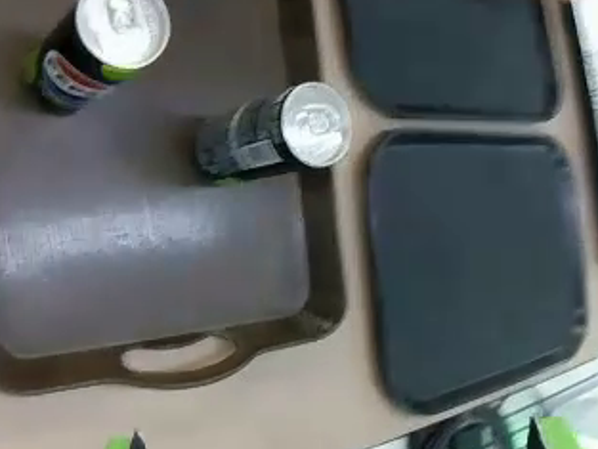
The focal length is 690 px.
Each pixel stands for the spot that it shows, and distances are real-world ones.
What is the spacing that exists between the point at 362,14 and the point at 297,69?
106mm

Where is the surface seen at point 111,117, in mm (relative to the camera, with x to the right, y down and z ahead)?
(-128, -74, 457)

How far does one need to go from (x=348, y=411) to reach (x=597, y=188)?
49.3 centimetres

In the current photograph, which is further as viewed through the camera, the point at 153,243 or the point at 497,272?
the point at 497,272

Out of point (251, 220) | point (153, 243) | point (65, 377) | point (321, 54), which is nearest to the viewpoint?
point (65, 377)

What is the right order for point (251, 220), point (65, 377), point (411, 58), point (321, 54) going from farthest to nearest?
point (411, 58) → point (321, 54) → point (251, 220) → point (65, 377)

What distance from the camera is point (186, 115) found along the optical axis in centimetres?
49.3

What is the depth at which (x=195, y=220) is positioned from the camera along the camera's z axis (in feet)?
1.618

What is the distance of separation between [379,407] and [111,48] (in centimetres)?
39.9

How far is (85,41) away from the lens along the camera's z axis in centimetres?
32.8

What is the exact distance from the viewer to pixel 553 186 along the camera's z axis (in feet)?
2.557

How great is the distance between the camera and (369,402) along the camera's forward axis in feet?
1.936

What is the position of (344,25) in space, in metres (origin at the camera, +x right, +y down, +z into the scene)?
(0.041, -0.177, 0.594)

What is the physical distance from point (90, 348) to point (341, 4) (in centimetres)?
36.4

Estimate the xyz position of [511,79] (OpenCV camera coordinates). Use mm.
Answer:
(238, -165, 742)

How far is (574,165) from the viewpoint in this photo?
2.690 ft

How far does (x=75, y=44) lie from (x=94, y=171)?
0.129m

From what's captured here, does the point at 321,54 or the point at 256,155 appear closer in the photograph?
the point at 256,155

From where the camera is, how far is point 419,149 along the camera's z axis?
640 mm

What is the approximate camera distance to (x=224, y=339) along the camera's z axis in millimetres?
499

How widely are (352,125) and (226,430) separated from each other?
27.9 cm

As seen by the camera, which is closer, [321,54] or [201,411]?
[201,411]

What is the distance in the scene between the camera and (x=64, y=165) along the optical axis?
0.435 metres
